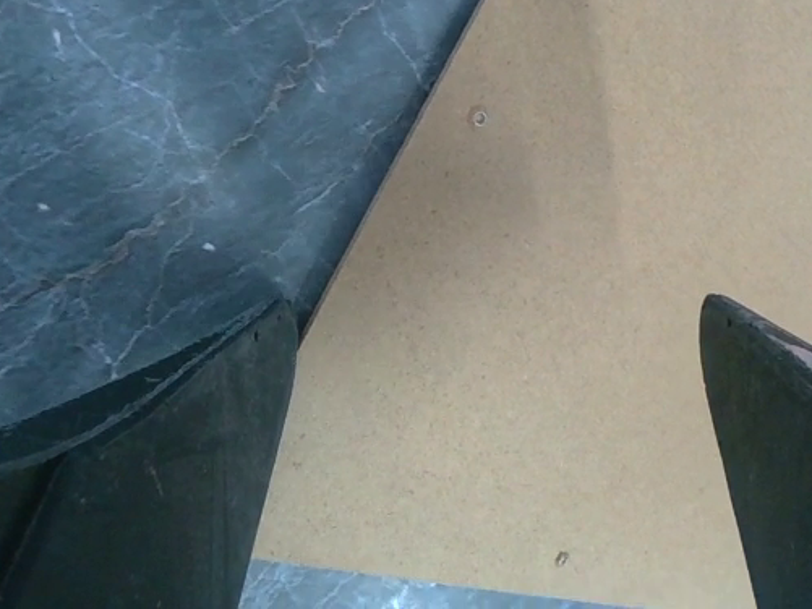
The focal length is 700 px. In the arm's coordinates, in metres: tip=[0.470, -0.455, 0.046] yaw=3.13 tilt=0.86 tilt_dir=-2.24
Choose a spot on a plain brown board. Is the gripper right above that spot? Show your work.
Plain brown board: pixel (749, 67)
Going straight down, the gripper lands at: (436, 280)
Offset right in the picture ~ 0.110 m
Offset up in the picture ~ 0.048 m
Picture right, in the arm's axes = (cos(yaw), sin(yaw)) = (cos(3.13), sin(3.13)) = (-1.000, 0.012)
Picture up, in the arm's axes = (-sin(yaw), cos(yaw)) = (-0.012, -1.000)
Move = offset right * picture right + offset up * picture up = 0.110 * (-1.000, 0.012) + 0.048 * (-0.012, -1.000) = (-0.111, -0.047) m
New position = tip + move = (0.470, -0.455) + (-0.111, -0.047) = (0.359, -0.502) m
Length of the move = sqrt((-0.111)**2 + (-0.047)**2) = 0.121 m
Lined up (within 0.02 m)? 0.121 >= 0.02, so no
